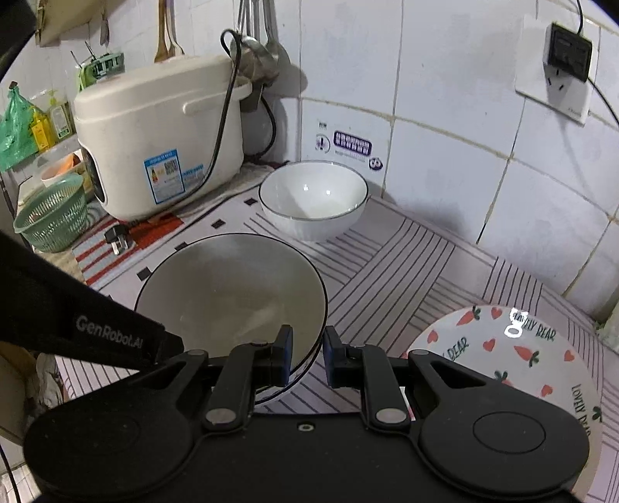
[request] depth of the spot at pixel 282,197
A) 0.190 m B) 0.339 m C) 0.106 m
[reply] B
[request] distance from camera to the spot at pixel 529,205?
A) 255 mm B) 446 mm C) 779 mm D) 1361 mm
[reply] A
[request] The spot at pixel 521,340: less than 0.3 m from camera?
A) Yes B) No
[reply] A
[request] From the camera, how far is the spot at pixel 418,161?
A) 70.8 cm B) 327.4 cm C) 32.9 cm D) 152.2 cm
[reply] C
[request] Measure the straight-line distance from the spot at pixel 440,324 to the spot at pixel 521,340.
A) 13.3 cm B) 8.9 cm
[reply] B
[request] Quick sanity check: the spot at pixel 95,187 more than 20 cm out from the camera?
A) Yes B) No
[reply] A
